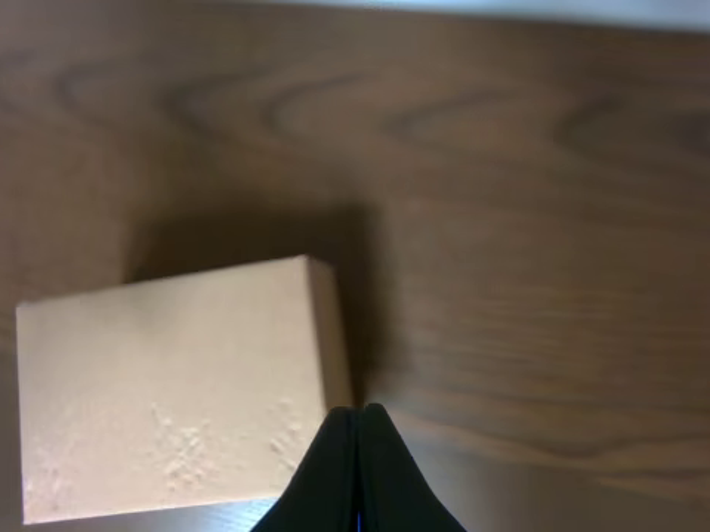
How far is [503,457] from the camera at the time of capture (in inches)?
14.19

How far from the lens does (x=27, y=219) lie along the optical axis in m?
0.439

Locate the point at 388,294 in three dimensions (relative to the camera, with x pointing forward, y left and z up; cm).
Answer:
(38.6, -2.7, -2.3)

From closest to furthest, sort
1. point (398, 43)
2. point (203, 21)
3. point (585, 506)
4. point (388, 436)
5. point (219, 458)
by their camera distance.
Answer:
point (388, 436) < point (219, 458) < point (585, 506) < point (398, 43) < point (203, 21)

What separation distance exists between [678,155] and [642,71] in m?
0.073

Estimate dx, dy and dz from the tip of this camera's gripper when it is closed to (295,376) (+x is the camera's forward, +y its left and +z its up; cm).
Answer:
(19.2, 3.6, -3.1)

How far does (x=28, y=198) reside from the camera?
0.441m

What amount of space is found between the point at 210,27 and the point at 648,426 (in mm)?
491

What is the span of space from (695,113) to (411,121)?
0.721ft

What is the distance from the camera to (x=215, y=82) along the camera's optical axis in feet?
1.404

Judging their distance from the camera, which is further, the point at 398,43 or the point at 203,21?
the point at 203,21

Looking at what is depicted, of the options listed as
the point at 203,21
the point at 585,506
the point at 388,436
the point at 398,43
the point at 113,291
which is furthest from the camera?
the point at 203,21

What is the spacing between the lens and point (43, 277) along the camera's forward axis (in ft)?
1.412

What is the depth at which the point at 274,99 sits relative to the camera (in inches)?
16.45

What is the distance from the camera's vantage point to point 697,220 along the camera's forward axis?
358mm

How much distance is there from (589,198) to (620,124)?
0.065 metres

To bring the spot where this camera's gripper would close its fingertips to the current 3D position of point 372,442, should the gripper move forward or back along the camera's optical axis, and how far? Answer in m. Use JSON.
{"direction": "back", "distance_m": 0.018}

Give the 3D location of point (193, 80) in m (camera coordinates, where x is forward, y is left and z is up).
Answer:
(0.431, 0.146, 0.167)

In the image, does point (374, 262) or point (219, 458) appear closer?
point (219, 458)

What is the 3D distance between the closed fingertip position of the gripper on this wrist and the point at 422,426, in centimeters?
29.5

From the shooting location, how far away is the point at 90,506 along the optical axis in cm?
28.8

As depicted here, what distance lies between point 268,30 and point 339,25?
2.53 inches

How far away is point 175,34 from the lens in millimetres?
439

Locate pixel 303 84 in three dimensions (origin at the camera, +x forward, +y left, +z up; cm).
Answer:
(41.5, 4.4, 15.7)

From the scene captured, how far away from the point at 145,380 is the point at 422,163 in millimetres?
260

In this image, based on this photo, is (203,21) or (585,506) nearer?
(585,506)

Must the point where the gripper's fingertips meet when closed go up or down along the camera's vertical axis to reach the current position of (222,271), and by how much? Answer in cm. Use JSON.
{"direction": "up", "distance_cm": 3.1}
